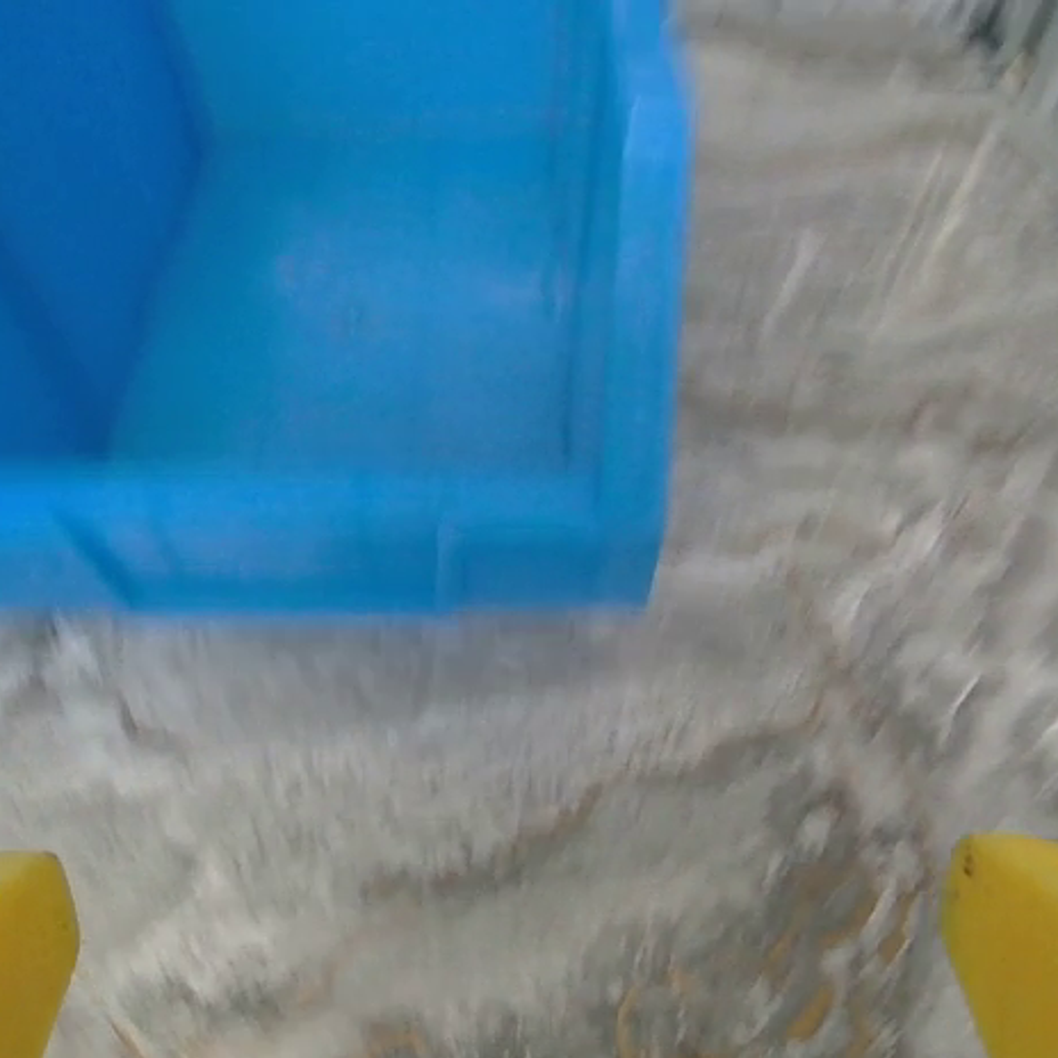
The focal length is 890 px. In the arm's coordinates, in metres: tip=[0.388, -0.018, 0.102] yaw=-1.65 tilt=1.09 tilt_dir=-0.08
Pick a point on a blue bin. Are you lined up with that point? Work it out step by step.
Blue bin: pixel (178, 306)
Where the gripper would land if it went straight down: (513, 1029)
Gap right in the picture ≈ -0.100 m
Gap up in the picture ≈ 0.201 m
Picture right, in the arm's axes = (cos(yaw), sin(yaw)) = (cos(-1.65), sin(-1.65)) = (-0.079, -0.997)
Picture up, in the arm's axes = (-sin(yaw), cos(yaw)) = (0.997, -0.079)
Move = gap right × picture right + gap up × picture up = -0.100 × (-0.079, -0.997) + 0.201 × (0.997, -0.079) = (0.208, 0.084) m
Target = tip + move = (0.388, -0.018) + (0.208, 0.084) = (0.596, 0.066) m
Length of the move = √(0.208² + 0.084²) = 0.224 m
Lined up (within 0.02 m)? 0.224 ≥ 0.02, so no
